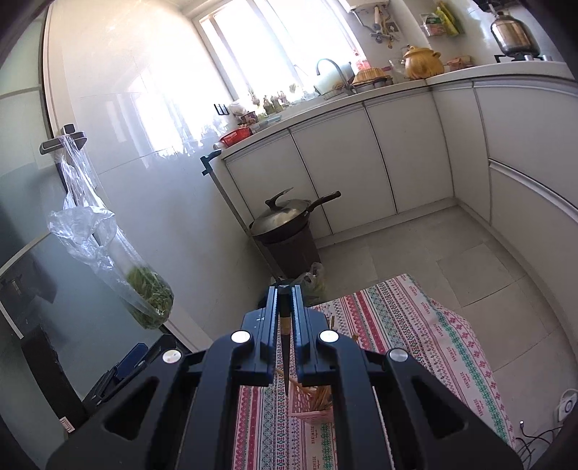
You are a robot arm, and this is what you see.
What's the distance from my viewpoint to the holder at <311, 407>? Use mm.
The camera depth at the holder at <311, 407> is 319 mm.
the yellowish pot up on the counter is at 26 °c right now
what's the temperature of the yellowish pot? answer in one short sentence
the yellowish pot is at 26 °c.
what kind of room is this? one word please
kitchen
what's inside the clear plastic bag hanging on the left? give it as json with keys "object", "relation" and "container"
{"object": "green leafy stuff", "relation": "in", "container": "clear plastic bag"}
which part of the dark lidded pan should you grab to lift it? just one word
handle
